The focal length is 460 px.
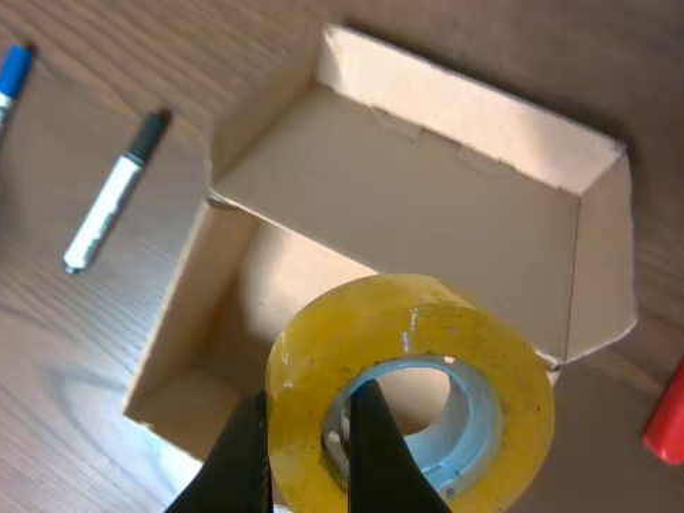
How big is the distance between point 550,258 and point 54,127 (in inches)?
14.28

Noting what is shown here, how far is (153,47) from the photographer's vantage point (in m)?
0.331

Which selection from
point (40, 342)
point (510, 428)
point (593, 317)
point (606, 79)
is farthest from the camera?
point (40, 342)

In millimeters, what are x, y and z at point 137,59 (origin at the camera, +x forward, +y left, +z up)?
(333, 154, 148)

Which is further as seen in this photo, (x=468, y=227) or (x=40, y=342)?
(x=40, y=342)

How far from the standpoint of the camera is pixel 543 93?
0.312 m

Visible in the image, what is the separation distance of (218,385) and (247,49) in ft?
0.813

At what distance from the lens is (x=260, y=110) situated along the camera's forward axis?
10.25 inches

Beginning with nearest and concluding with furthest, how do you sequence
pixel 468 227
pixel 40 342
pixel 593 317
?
pixel 593 317, pixel 468 227, pixel 40 342

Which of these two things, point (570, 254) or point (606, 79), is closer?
point (570, 254)

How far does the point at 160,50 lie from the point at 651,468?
1.472 ft

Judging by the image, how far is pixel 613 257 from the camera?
0.774ft

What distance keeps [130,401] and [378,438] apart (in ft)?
0.734

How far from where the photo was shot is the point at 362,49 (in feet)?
1.007

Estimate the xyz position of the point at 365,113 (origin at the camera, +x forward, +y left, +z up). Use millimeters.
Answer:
(319, -15, 98)

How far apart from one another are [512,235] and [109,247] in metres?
0.288

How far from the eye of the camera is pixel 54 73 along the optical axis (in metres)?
0.339

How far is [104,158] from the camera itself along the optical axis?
34.0 centimetres

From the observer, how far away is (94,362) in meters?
0.354

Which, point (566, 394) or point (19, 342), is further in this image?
point (19, 342)

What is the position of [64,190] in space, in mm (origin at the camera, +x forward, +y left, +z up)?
(345, 219, 52)

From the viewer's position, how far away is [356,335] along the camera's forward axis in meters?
0.083

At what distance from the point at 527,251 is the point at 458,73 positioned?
0.132m
